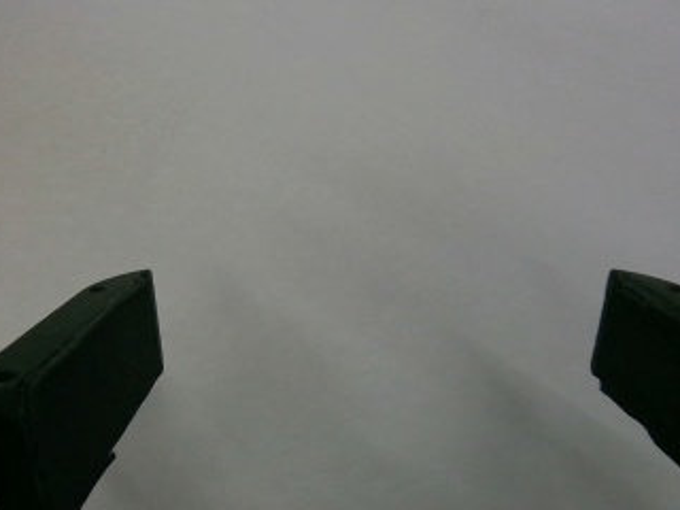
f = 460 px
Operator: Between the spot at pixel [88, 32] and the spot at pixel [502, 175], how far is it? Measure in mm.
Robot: 175 mm
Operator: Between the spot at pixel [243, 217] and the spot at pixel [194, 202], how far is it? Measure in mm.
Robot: 16 mm
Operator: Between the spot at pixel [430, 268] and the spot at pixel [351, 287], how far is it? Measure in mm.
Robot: 24 mm
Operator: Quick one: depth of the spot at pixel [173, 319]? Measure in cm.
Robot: 12.0 cm
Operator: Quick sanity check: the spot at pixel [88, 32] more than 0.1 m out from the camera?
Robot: Yes
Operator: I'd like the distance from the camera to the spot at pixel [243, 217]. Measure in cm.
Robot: 14.0 cm
